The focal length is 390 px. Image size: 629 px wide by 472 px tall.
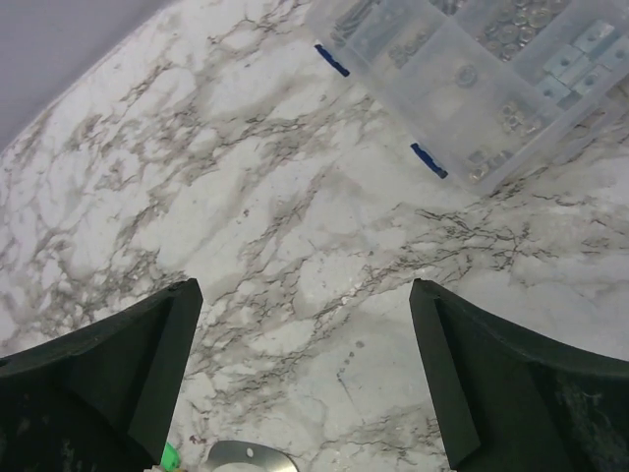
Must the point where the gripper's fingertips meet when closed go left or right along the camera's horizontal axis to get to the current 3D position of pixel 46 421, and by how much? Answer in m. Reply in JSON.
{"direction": "left", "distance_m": 0.042}

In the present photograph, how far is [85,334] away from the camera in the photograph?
92 millimetres

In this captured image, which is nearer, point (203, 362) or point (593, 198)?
point (593, 198)

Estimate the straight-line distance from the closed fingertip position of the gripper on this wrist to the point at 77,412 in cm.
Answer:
8.6

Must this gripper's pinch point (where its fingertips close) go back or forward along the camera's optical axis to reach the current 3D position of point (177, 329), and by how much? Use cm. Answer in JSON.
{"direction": "back", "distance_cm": 2.2}

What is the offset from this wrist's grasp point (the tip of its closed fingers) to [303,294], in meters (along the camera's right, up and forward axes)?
(-0.007, -0.030, 0.194)

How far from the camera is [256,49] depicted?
1.269ft

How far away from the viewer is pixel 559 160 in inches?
9.86

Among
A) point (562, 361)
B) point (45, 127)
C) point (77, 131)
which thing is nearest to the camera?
point (562, 361)

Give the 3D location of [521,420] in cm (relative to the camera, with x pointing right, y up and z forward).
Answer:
(3.7, -3.3, 6.8)

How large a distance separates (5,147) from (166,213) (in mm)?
458

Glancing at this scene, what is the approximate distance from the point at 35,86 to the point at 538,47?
2.135 feet

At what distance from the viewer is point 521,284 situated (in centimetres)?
25.8

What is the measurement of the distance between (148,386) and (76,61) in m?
0.594

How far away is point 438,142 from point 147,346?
220 mm

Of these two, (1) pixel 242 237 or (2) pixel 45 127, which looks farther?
(2) pixel 45 127

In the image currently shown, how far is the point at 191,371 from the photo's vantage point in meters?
0.408

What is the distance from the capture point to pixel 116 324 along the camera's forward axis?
9.8 centimetres

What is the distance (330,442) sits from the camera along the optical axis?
32.2 centimetres

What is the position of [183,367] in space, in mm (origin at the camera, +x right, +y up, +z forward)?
(-47, -45, 134)

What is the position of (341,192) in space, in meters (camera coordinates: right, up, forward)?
(0.020, 0.040, 0.330)

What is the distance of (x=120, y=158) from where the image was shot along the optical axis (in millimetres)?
491

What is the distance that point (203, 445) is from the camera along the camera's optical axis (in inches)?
15.48

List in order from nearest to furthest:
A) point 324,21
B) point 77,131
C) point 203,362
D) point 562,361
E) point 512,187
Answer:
point 562,361 → point 512,187 → point 324,21 → point 203,362 → point 77,131

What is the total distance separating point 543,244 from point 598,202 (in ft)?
0.133

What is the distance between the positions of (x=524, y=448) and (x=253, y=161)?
0.347 m

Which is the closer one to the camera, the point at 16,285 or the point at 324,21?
the point at 324,21
